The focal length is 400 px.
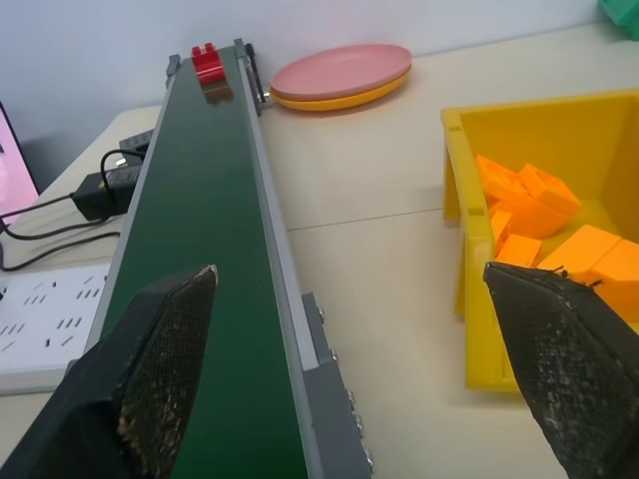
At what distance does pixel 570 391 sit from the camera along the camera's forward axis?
6.9cm

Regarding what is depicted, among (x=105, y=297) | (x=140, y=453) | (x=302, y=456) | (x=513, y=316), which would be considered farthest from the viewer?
(x=105, y=297)

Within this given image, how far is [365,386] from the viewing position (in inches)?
8.61

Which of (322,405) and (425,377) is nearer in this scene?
(322,405)

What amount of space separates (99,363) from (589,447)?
0.081 metres

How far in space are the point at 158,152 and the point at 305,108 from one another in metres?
0.240

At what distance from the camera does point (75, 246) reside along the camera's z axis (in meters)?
0.394

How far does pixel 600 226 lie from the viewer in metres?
0.278

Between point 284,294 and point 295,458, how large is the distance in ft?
0.247

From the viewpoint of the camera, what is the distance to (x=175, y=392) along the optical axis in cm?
7.3

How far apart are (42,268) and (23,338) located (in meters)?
0.131

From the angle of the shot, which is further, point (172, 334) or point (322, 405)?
point (322, 405)

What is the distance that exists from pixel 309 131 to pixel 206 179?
0.245m

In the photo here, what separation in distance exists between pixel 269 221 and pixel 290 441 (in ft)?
0.442

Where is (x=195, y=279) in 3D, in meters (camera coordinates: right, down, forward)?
(-0.027, 0.009, 0.087)

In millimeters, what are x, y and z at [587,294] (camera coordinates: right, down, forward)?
(50, 10, 72)

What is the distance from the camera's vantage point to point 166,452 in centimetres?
6.9

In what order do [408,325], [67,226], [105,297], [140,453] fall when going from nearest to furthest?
[140,453], [105,297], [408,325], [67,226]

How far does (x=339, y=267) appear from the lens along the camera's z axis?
0.301 meters

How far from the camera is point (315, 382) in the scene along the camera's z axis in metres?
0.143

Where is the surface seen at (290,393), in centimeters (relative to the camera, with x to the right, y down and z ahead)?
(-1.1, 5.6, 14.2)

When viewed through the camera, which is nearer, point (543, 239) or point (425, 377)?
point (425, 377)

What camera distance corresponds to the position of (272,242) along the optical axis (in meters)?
0.219
